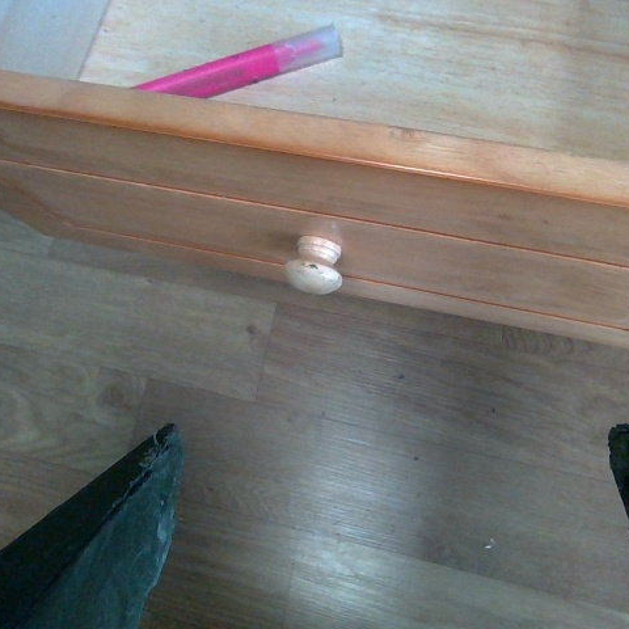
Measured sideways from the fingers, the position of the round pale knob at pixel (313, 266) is 20mm to the left.
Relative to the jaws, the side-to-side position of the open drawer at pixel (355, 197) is 4mm to the left.
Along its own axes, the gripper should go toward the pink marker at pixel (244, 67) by 61mm to the left and 49mm up.
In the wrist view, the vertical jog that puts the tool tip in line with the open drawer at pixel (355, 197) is 21mm up.
